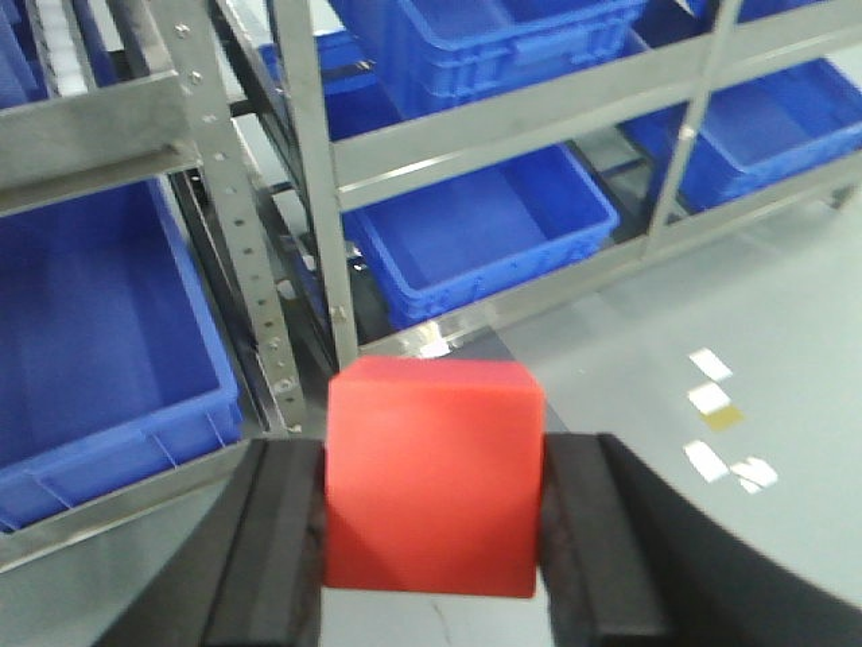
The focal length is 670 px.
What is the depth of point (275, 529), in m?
0.092
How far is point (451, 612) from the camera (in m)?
1.001
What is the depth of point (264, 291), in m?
0.860
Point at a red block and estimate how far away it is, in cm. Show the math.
Pixel: (435, 444)
Edge pixels: (427, 590), (438, 360)
Size in the image = √((438 − 427)² + (590 − 360)²) = 230 px
Actual size ≈ 3.8 cm
Depth = focal length × actual size ÷ size in the image = 670 × 3.8 ÷ 230 = 11.1 cm
